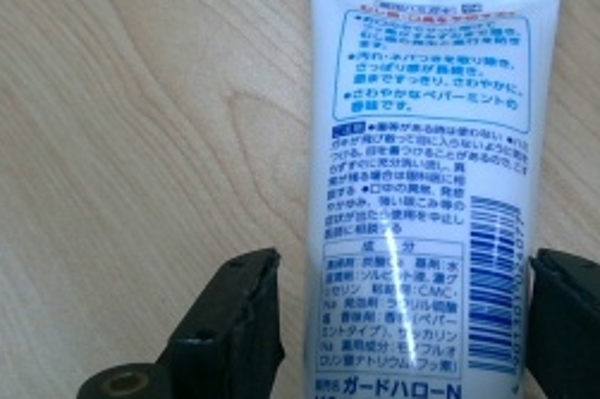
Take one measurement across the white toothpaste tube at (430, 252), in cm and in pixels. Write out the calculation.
Actual span: about 4.0 cm
Edges: (310, 250), (530, 255)
Span in the image = sqrt((530 - 310)^2 + (255 - 250)^2) = 220 px
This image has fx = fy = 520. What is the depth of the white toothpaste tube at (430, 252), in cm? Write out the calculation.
Depth = focal length * actual span / span in the image = 520 * 4.0 / 220 = 9.5 cm
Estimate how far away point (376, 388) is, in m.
0.09
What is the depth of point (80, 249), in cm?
12.8
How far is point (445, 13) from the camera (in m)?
0.12
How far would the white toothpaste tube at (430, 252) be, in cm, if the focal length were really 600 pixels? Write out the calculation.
Depth = focal length * actual span / span in the image = 600 * 4.0 / 220 = 10.9 cm
